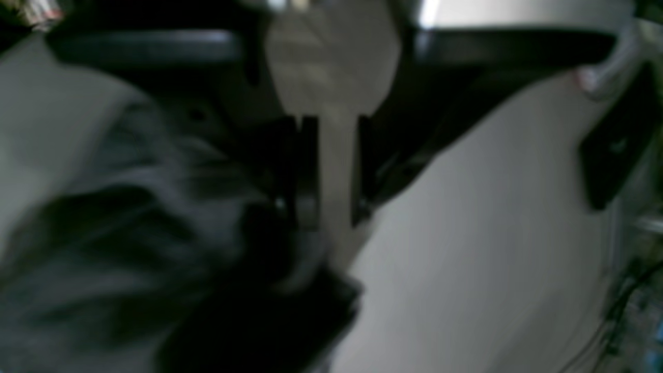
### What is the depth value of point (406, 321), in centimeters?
It's roughly 30.4 centimeters from the lens.

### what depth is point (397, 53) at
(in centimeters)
Point (397, 53) sits about 26.2 centimeters away.

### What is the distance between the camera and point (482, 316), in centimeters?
Estimated at 36.9 centimeters.

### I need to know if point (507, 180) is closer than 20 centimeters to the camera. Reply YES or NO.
NO

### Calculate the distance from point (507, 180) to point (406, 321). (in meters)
Best guess: 0.231 meters.

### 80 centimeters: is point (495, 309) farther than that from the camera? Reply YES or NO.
NO

